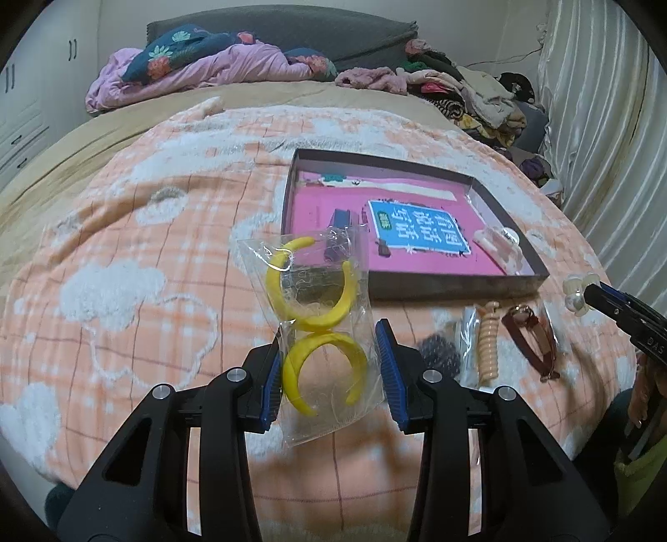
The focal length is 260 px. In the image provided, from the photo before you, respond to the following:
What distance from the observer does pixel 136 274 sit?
7.70 inches

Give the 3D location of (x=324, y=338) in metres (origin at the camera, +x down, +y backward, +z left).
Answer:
(0.027, -0.092, 0.003)

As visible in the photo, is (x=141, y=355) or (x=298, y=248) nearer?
(x=298, y=248)

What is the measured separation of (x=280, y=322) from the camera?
9.0cm

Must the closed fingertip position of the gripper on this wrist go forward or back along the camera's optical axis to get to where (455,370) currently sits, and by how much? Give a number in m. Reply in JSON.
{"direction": "forward", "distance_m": 0.041}

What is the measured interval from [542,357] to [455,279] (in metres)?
0.15

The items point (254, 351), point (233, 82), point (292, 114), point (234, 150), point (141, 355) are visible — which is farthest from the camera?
point (233, 82)

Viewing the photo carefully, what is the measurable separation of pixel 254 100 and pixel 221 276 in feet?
2.63

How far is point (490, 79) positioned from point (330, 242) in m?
2.17

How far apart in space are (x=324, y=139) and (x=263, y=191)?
9.13 inches

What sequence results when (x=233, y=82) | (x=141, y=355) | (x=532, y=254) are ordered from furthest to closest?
(x=233, y=82), (x=532, y=254), (x=141, y=355)

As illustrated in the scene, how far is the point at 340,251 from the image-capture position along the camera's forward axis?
0.332 feet

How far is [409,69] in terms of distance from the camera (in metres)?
1.37

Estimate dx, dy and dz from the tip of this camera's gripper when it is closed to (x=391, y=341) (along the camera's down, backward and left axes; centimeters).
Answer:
(-0.4, 3.1, -2.4)

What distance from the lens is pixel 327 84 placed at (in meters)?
1.13

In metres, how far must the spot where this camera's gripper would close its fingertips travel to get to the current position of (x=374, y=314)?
0.09

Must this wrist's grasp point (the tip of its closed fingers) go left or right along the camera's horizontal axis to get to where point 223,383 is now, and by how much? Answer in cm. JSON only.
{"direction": "left", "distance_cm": 3.4}

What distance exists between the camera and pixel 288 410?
0.09 meters

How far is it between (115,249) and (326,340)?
0.28 metres

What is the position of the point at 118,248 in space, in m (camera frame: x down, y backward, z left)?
(-0.019, -0.216, 0.243)

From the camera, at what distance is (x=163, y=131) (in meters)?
0.44

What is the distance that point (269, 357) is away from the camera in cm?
8.7

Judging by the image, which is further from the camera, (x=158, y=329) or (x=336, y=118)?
(x=336, y=118)

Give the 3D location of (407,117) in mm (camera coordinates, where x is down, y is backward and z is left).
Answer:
(-524, -778, -266)

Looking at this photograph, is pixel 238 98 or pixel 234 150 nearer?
pixel 234 150

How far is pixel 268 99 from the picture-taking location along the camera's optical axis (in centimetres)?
74.8

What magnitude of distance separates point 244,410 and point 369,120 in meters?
0.73
